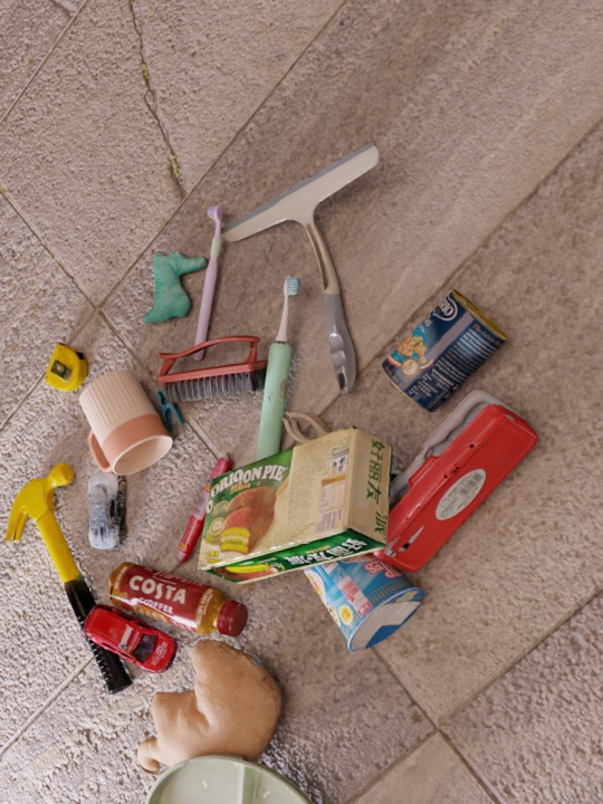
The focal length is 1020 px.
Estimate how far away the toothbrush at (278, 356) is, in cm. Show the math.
Opposite edges: (290, 275), (265, 458)
Real size across the line of sight ≈ 21.3 cm
Apparent size = sqrt((290 - 265)^2 + (458 - 275)^2) = 185 px
Distance from the camera = focal length * real size / apparent size = 1020 * 21.3 / 185 = 117.4 cm
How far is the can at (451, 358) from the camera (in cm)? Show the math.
Opposite edges: (402, 392), (482, 311)
Real size across the line of sight ≈ 11.8 cm
Apparent size = sqrt((482 - 402)^2 + (392 - 311)^2) = 114 px
Distance from the camera = focal length * real size / apparent size = 1020 * 11.8 / 114 = 105.6 cm
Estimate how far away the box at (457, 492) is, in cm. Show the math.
Opposite edges: (514, 410), (378, 558)
Real size across the line of sight ≈ 20.7 cm
Apparent size = sqrt((514 - 378)^2 + (558 - 410)^2) = 201 px
Distance from the camera = focal length * real size / apparent size = 1020 * 20.7 / 201 = 105.0 cm
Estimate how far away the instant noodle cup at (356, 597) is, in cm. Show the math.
Opposite edges: (326, 562), (374, 645)
Real size across the line of sight ≈ 10.2 cm
Apparent size = sqrt((374 - 326)^2 + (645 - 562)^2) = 96 px
Distance from the camera = focal length * real size / apparent size = 1020 * 10.2 / 96 = 108.4 cm
